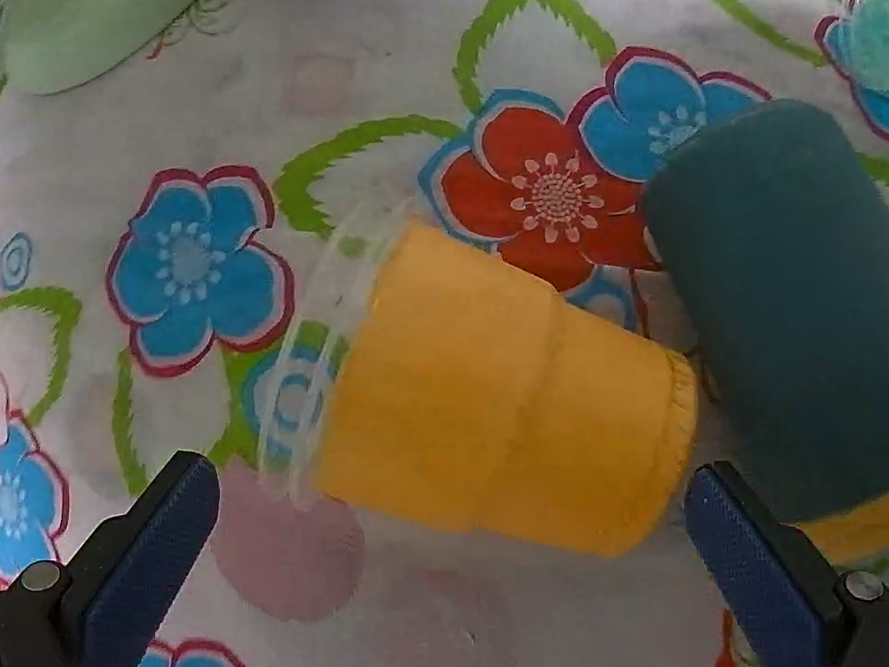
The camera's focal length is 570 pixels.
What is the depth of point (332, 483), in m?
0.106
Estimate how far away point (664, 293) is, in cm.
16.1
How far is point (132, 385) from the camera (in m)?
0.179
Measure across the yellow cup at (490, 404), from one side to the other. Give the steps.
Real size ≈ 5.6 cm
Edge pixels: (442, 529), (539, 280)
Size in the image = √((539 - 442)² + (529 - 280)²) = 267 px
